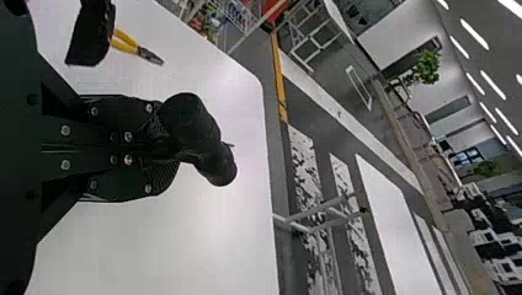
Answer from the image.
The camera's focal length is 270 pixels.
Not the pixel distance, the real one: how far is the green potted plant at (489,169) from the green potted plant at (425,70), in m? 4.028 metres
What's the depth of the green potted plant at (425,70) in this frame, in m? 7.637 metres
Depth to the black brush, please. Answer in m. 0.288 metres
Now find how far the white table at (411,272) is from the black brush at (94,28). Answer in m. 1.395 metres
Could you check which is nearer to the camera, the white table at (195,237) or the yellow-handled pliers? The white table
